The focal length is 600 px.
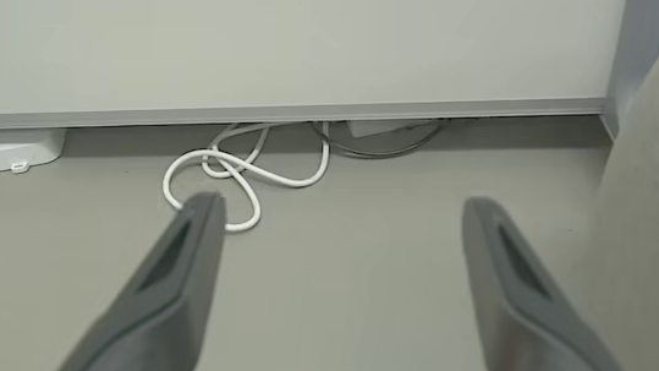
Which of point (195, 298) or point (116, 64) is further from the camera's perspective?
point (116, 64)

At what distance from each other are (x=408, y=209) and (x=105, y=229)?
0.330m

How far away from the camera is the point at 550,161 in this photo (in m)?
0.673

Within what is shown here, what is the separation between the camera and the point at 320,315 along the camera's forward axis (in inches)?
21.39

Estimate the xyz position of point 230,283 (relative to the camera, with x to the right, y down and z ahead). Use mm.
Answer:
(-97, 95, 585)

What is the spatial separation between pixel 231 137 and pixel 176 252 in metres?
0.679

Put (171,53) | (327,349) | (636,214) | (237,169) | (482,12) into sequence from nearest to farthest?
1. (636,214)
2. (327,349)
3. (482,12)
4. (171,53)
5. (237,169)

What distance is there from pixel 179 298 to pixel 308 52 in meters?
0.557

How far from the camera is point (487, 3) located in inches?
22.13

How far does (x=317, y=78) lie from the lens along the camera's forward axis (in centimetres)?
63.8

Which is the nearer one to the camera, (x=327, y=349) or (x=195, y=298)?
(x=195, y=298)

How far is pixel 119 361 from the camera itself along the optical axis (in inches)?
2.94

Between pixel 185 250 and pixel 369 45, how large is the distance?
539 mm

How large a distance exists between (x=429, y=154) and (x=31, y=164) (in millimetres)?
499

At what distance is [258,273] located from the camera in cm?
59.0

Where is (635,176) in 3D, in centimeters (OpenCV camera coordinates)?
(15.3, -0.4, 29.4)

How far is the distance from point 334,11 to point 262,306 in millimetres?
291

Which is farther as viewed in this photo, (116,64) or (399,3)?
(116,64)

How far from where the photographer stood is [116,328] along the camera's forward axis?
7.9 centimetres

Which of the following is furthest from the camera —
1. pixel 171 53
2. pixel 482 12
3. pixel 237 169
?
pixel 237 169

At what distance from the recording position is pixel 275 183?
2.266 ft

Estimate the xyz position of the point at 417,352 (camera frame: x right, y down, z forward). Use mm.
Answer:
(74, 141, 505)

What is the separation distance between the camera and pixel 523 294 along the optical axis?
80 millimetres
